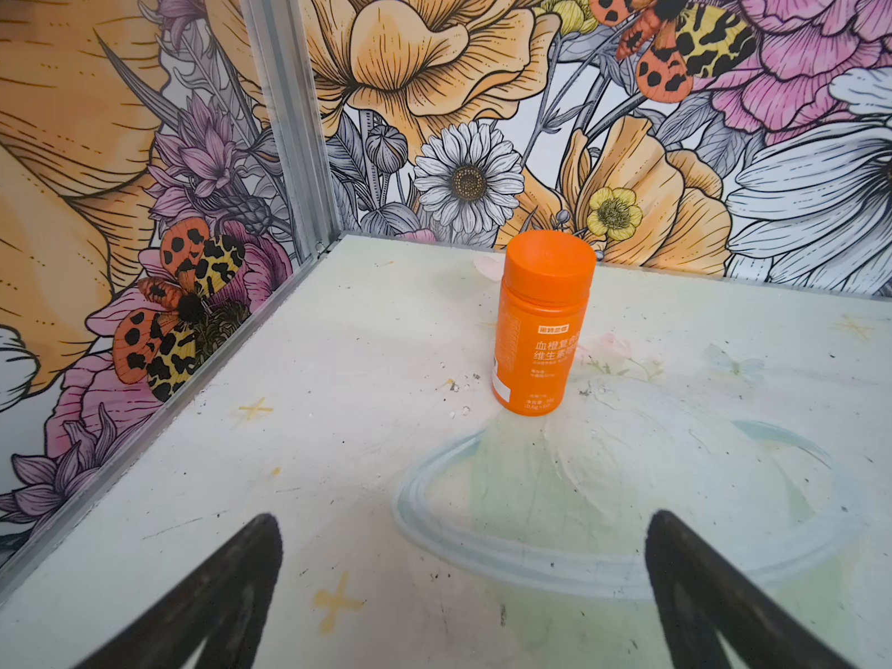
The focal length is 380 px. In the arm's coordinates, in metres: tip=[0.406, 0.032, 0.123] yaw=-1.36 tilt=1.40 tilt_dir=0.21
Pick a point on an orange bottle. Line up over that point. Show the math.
Orange bottle: pixel (551, 261)
Spot straight below the gripper: below the picture
Gap right in the picture ≈ 0.050 m
Gap up in the picture ≈ 0.139 m
Picture right, in the arm's axes = (cos(yaw), sin(yaw)) = (cos(-1.36), sin(-1.36)) = (0.209, -0.978)
Picture up, in the arm's axes = (-sin(yaw), cos(yaw)) = (0.978, 0.209)
Move = gap right × picture right + gap up × picture up = 0.050 × (0.209, -0.978) + 0.139 × (0.978, 0.209) = (0.146, -0.020) m
Target = tip + move = (0.406, 0.032) + (0.146, -0.020) = (0.552, 0.012) m
Distance to move = √(0.146² + (-0.020)²) = 0.147 m
Lined up to begin with (within 0.02 m)? 0.147 ≥ 0.02, so no
